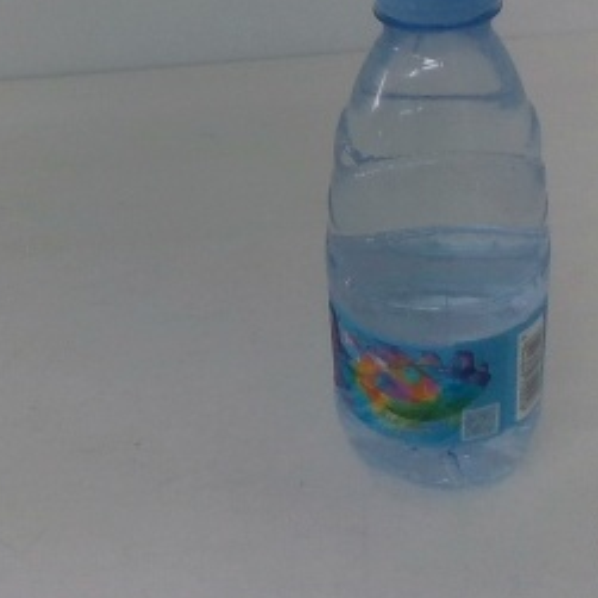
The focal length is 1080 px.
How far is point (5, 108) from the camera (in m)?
0.61
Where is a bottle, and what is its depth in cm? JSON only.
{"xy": [437, 246], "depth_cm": 28.7}
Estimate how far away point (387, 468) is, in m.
0.33
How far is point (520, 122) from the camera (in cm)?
28.1
